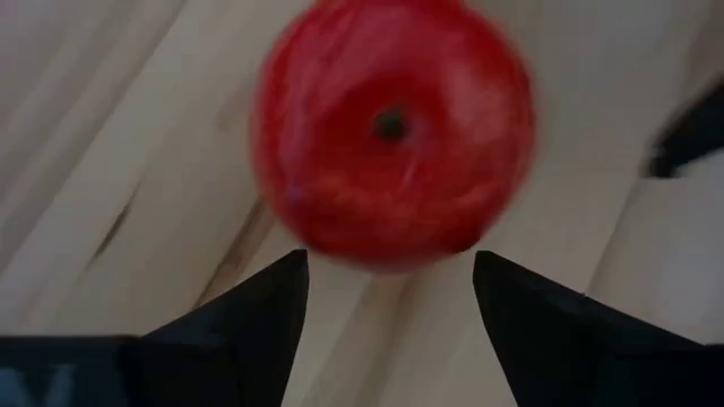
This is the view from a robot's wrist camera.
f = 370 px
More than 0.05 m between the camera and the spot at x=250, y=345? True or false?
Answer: True
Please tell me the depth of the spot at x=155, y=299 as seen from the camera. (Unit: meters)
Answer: 0.132 m
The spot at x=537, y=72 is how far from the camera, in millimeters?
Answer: 165 mm
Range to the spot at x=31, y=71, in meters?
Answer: 0.126 m
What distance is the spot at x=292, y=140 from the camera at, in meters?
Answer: 0.082 m
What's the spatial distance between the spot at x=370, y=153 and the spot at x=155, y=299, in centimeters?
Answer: 10.2 cm
